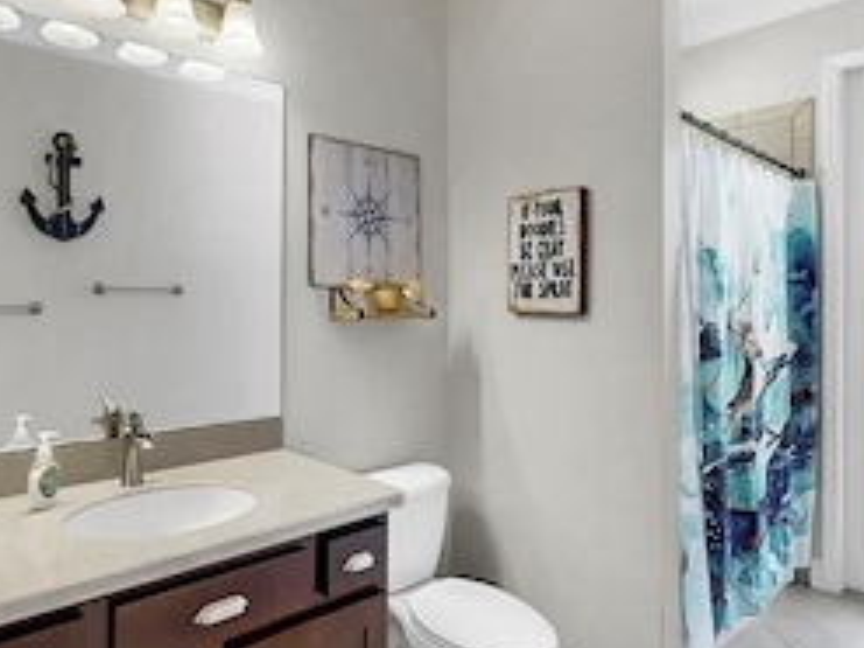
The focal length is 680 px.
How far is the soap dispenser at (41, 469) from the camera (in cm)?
147.5
